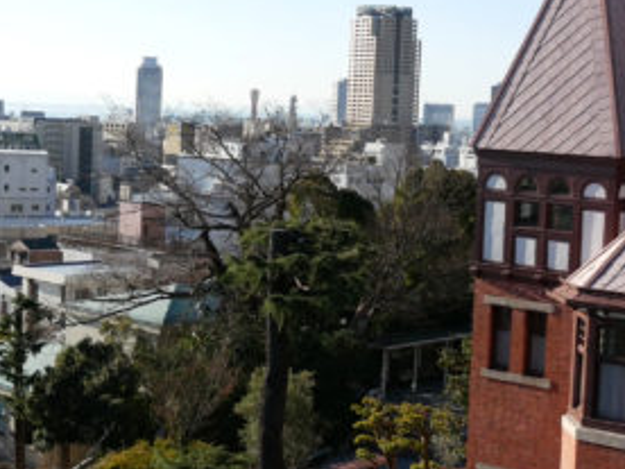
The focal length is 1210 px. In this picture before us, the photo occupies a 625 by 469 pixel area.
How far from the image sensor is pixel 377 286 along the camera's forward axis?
42.5 m

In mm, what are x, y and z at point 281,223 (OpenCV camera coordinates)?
(-573, -214, 22793)

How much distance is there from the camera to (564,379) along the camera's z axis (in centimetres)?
2141

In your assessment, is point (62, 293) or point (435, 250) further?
point (62, 293)

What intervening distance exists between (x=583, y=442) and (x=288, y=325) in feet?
17.5

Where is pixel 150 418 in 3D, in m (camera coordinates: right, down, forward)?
(-4.91, 5.57, 37.03)

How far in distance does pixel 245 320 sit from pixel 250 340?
671mm

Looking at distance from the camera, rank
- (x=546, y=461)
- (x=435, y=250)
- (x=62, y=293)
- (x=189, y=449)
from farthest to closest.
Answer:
(x=62, y=293) > (x=435, y=250) > (x=189, y=449) > (x=546, y=461)

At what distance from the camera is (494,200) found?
2225cm

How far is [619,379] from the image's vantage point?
19.3 m

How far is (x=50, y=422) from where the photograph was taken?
35565mm

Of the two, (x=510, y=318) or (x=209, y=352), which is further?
(x=209, y=352)

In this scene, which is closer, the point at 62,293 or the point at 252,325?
the point at 252,325

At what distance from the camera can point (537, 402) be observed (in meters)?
21.8

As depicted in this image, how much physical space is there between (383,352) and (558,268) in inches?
793

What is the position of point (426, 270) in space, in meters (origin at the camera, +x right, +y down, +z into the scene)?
(4.19, 1.32, 44.37)

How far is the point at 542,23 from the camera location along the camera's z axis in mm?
22416

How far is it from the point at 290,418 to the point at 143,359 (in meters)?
8.25

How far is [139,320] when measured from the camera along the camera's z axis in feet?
145

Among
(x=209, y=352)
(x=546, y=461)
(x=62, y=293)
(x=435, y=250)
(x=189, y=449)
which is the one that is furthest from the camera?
(x=62, y=293)

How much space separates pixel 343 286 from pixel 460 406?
12656 millimetres

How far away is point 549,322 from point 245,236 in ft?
18.7

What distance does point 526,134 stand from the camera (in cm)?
2165
